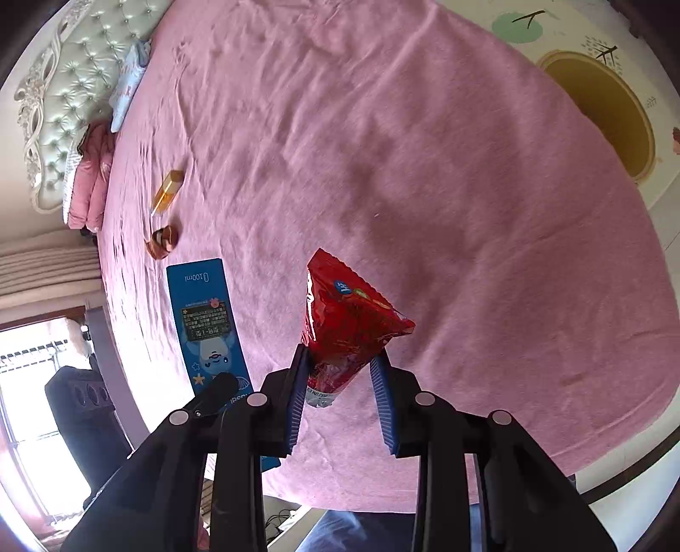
Q: What is the depth value of the red snack wrapper at (344, 322), in meters?
A: 0.099
Q: Which of the surface at (366, 219) and the surface at (445, 224) is at the greater distance from the camera?
A: surface at (366, 219)
Q: From the camera's point of view, is the surface at (431, 402) more than 0.038 m away? Write 1 for yes and 0 for no.
A: 1
Q: the surface at (157, 124) or the surface at (401, 72) nearer to camera
A: surface at (401, 72)
Q: the depth at the surface at (304, 265), in meters?
A: 0.236
Q: Any idea how far the surface at (431, 402) is from the red snack wrapper at (344, 322), in meters?
A: 0.044
